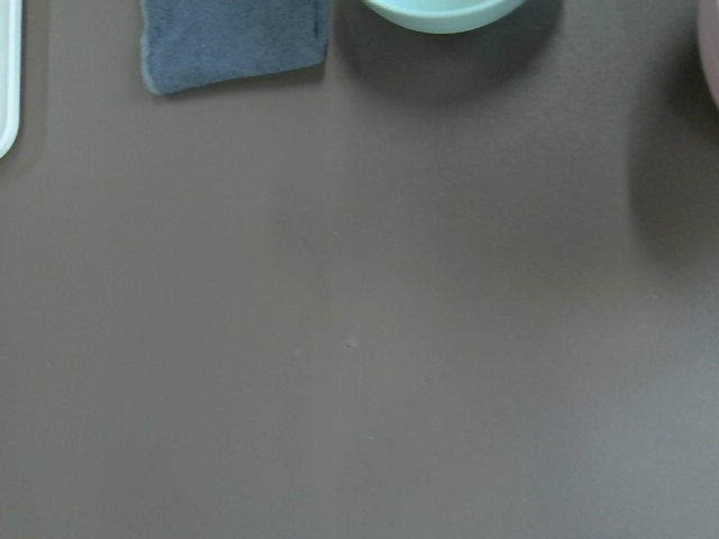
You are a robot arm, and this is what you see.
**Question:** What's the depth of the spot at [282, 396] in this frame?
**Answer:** 32 cm

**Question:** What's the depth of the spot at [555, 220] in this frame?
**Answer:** 29 cm

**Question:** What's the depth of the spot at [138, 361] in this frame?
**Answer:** 34 cm

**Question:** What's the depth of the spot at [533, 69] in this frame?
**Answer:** 30 cm

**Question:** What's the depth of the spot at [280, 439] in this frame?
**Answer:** 32 cm

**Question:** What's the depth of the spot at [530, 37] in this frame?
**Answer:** 30 cm

